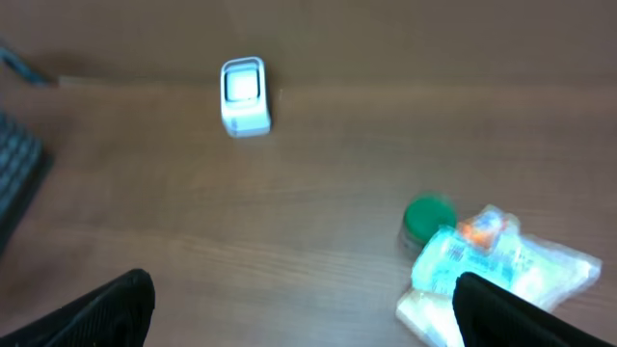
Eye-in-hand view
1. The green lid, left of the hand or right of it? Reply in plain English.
To grasp the green lid, the jaws have to slide right.
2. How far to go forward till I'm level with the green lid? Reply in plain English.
The forward offset of the green lid from the gripper's fingertips along the gripper's axis is 11.1 inches.
